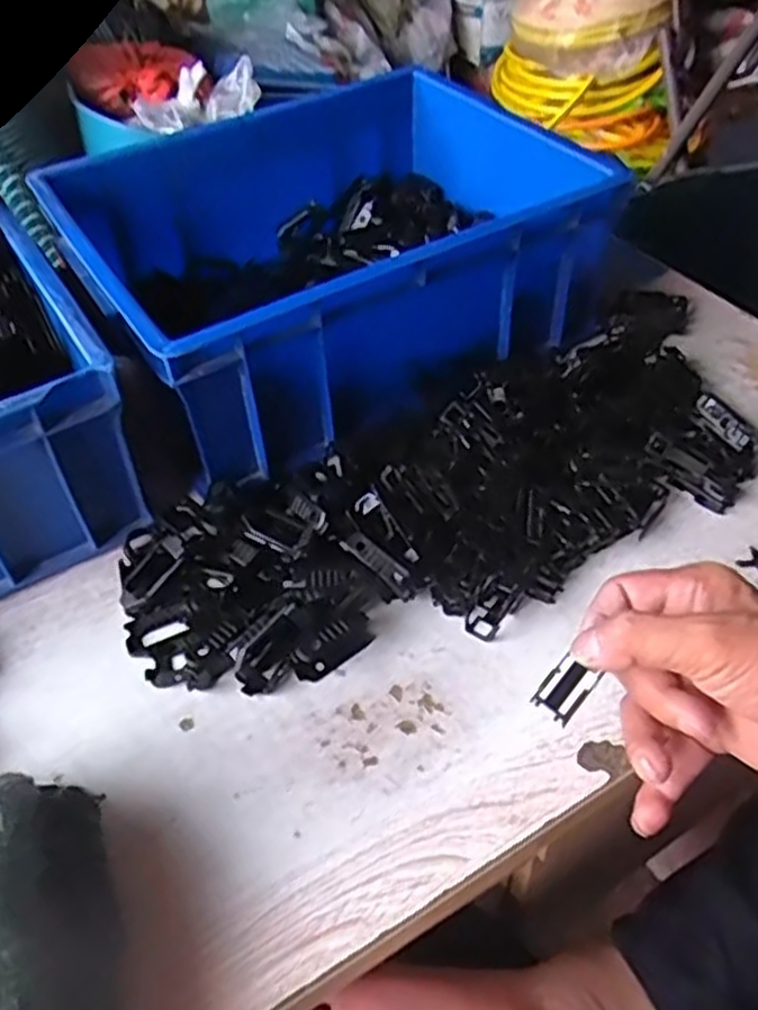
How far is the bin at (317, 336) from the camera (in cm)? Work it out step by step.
Edges: (152, 371), (615, 160)
Physical size: about 37.4 cm
Size in the image = sqrt((615 - 152)^2 + (371 - 160)^2) = 509 px
Focal length: about 810 px
Depth = focal length * physical size / size in the image = 810 * 37.4 / 509 = 59.5 cm
